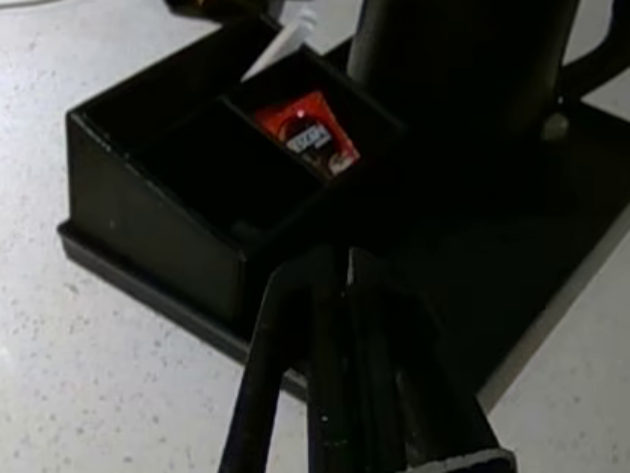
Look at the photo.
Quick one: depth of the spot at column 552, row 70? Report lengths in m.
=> 0.591
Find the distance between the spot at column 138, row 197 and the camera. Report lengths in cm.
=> 49.1
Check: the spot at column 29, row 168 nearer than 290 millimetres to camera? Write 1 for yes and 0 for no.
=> 0
